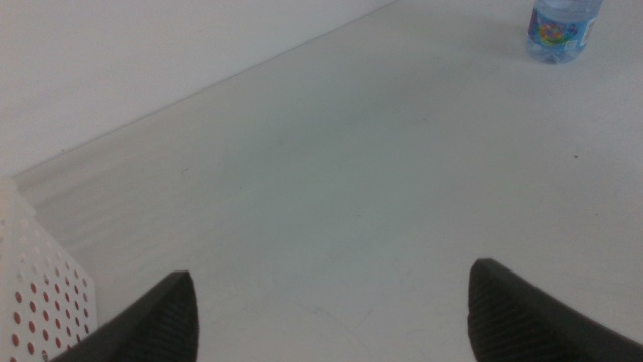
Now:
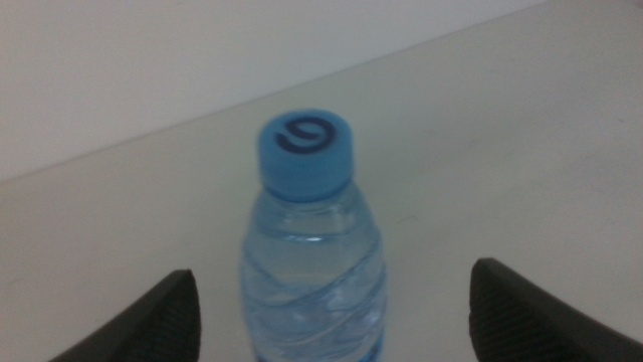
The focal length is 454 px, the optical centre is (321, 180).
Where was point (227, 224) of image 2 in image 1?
[307, 132]
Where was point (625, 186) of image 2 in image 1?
[578, 85]
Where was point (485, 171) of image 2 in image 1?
[481, 82]
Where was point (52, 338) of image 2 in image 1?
[219, 202]
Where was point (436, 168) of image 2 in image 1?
[446, 83]
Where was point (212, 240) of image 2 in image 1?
[299, 143]
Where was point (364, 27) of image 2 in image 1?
out of view
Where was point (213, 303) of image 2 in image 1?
[307, 178]
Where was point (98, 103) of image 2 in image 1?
[209, 56]
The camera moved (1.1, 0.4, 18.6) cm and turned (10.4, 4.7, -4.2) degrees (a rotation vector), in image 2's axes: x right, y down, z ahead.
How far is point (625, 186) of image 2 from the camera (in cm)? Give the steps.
In image 1: (578, 85)
Lens distortion: small
Without the rotation = (578, 85) rotated by (-10.4, -4.7, 4.2) degrees = (530, 187)
Parallax in x = 530 - 625 = -95 px
Pixels from centre = 530 - 321 = 209 px
Depth = (focal length · move right - pixels from centre · move ahead) / parallax = (454 · 1.1 - 209 · 18.6) / (-95) = (499.4 - 3887.4) / (-95) = -3388 / (-95) = 35.7 cm
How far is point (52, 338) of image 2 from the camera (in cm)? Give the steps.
In image 1: (219, 202)
Lens distortion: small
Without the rotation = (219, 202) rotated by (-10.4, -4.7, 4.2) degrees = (171, 278)
Parallax in x = 171 - 52 = 119 px
Pixels from centre = 171 - 321 = -150 px
Depth = (focal length · move right - pixels from centre · move ahead) / parallax = (454 · 1.1 - (-150) · 18.6) / 119 = (499.4 - (-2790)) / 119 = 3289.4 / 119 = 27.6 cm
